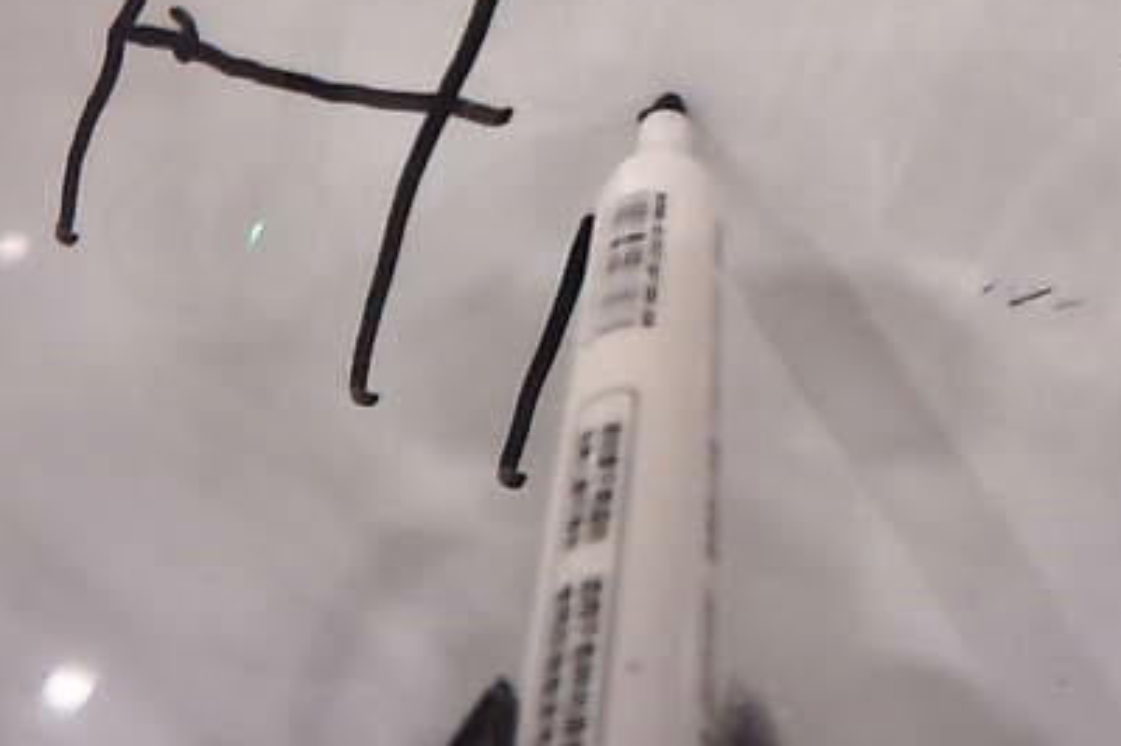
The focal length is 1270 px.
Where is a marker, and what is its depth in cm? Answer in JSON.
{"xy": [617, 677], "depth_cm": 9.0}
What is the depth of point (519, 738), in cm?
8.9
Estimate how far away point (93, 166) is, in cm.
19.4
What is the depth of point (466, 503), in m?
0.198
